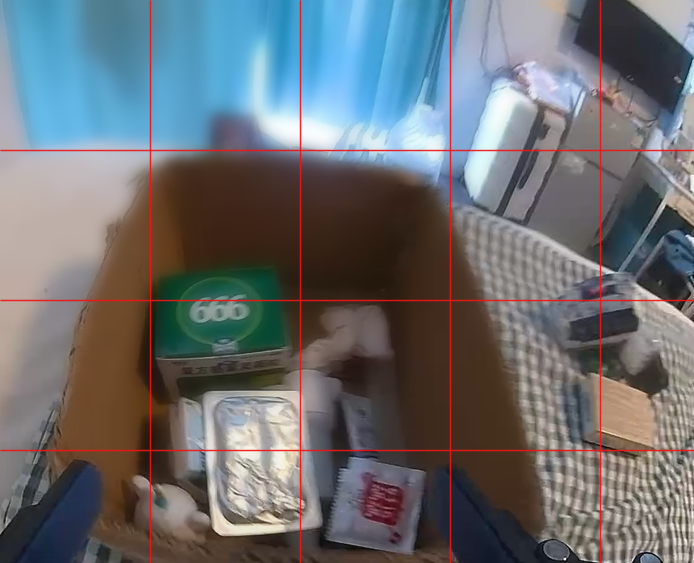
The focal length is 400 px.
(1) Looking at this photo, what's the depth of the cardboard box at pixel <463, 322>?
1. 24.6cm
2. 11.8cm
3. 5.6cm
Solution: 1
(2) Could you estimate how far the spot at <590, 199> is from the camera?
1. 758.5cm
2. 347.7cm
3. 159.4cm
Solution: 3
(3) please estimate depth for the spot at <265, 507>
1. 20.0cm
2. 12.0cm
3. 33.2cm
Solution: 1
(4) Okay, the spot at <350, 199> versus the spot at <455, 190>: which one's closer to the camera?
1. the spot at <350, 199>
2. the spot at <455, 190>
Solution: 1
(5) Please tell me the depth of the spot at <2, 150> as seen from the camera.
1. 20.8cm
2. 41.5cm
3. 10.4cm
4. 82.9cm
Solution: 2
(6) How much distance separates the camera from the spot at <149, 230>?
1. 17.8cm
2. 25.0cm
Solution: 2
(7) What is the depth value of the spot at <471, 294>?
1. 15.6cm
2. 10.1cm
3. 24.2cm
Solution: 3
